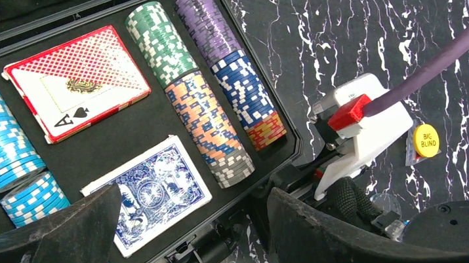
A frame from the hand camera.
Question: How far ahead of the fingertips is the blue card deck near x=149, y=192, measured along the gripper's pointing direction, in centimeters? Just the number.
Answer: 4.7

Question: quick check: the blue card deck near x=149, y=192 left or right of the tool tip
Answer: left

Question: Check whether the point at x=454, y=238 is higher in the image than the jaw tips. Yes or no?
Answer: No.

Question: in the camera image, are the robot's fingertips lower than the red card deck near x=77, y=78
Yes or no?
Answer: Yes.

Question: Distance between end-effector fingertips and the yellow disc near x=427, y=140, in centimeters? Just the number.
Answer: 44.2

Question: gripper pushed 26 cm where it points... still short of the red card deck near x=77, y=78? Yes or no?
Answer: No.

